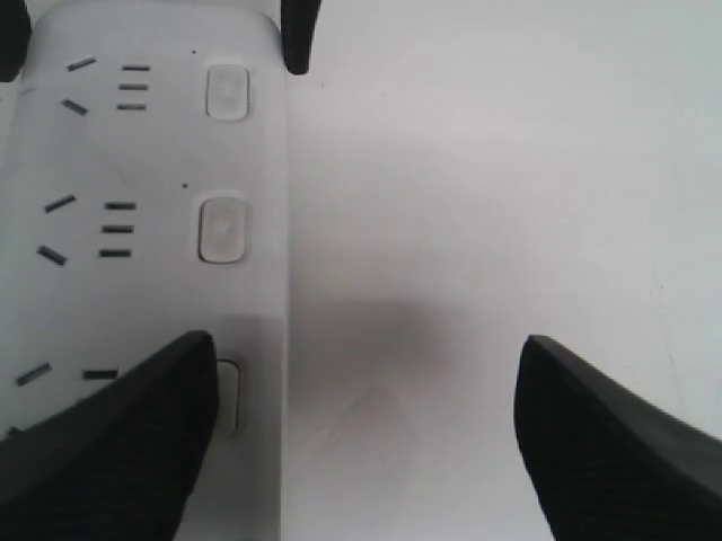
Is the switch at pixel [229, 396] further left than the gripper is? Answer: yes
